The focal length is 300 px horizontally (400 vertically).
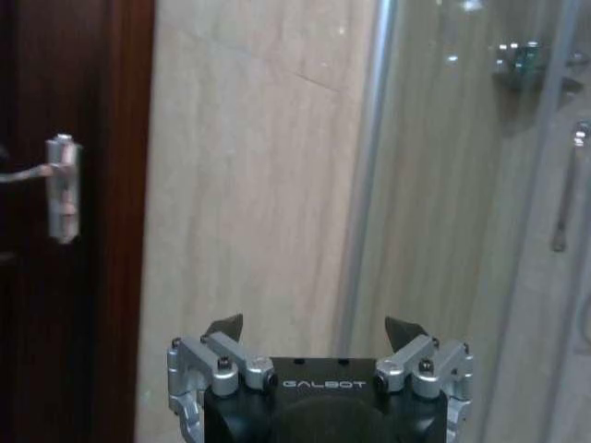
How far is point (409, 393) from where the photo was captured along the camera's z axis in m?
0.125

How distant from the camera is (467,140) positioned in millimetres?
593

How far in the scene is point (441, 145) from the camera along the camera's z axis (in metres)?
0.635

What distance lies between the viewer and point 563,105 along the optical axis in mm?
468

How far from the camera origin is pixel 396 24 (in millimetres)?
727

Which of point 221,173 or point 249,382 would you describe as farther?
point 221,173

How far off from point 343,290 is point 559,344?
0.439m

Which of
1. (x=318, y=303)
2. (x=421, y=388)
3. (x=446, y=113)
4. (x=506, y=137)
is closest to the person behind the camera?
(x=421, y=388)

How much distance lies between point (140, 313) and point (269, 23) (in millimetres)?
481

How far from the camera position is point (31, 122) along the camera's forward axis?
1.667 feet

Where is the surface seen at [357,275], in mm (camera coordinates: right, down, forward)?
(154, 97, 780)

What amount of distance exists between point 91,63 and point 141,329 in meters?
0.370

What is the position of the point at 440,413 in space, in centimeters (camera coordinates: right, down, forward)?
(5.6, 5.6, 11.8)

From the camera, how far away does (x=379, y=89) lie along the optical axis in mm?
746

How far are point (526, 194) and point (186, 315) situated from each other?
2.103 feet

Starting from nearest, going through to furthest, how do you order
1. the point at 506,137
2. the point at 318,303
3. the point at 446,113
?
the point at 506,137 → the point at 446,113 → the point at 318,303

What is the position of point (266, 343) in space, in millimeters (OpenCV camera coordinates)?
(-75, 210, 714)

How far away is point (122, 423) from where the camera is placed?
1.807 feet

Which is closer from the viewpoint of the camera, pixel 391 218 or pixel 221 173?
pixel 221 173

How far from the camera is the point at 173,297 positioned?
0.580 meters

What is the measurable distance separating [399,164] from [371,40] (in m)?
0.246

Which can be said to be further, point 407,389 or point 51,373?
point 51,373

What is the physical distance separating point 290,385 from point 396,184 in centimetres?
64.6
